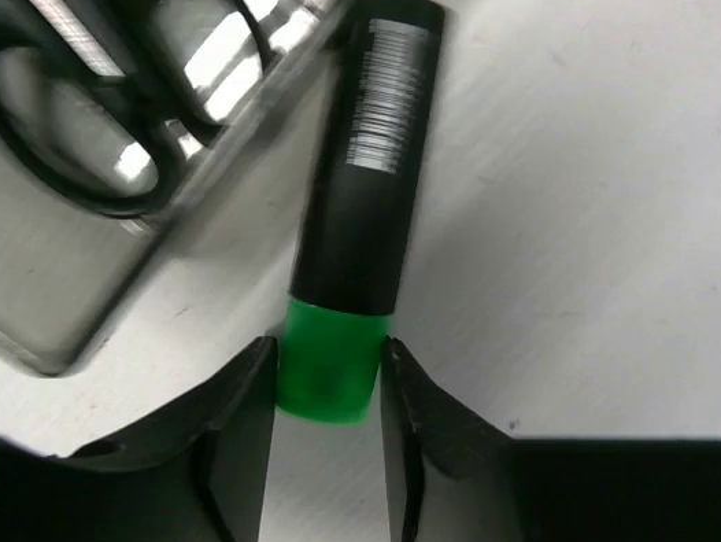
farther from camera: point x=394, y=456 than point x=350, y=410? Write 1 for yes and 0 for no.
0
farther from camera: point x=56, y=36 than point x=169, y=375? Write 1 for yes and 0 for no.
0
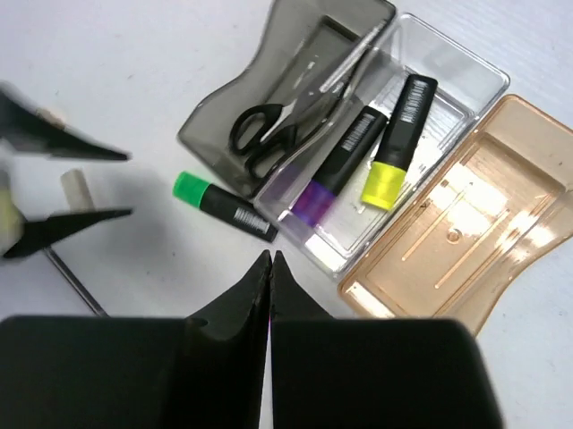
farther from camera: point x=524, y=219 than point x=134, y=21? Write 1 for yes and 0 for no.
0
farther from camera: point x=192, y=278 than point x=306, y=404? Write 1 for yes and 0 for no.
1
